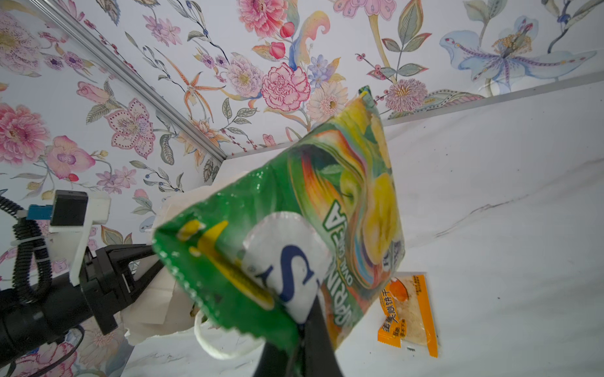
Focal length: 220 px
Prompt: whats closer to the camera point <506, 12> or point <135, 15>
Response: point <506, 12>

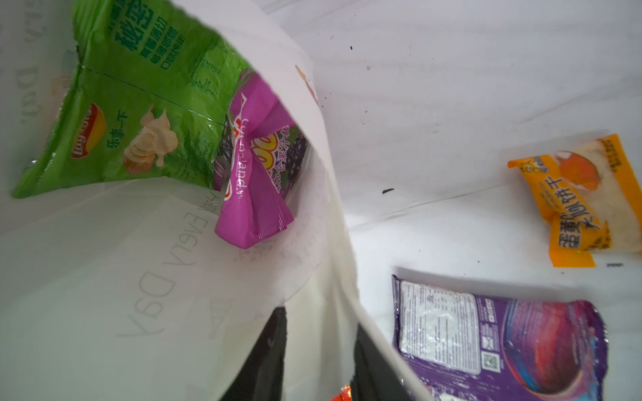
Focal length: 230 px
Prompt: whats closer to the camera point <81, 141> or point <449, 22>
Response: point <81, 141>

